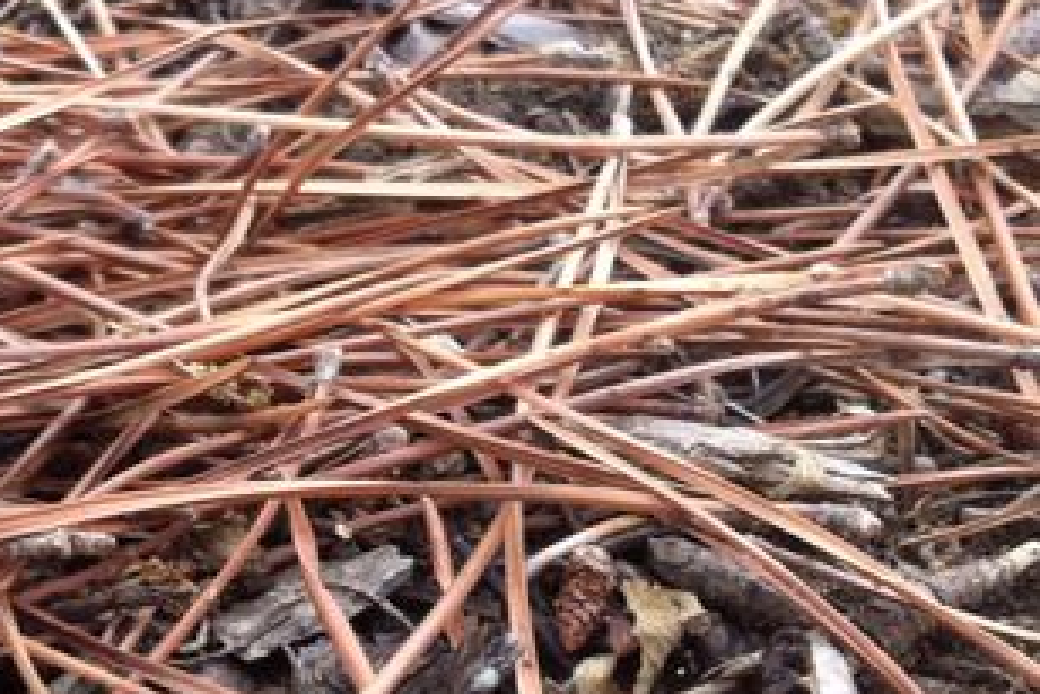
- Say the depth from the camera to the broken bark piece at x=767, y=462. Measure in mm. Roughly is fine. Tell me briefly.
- Looks like 338 mm.
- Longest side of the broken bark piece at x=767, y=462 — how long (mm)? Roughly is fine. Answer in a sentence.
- I'd guess 38 mm.
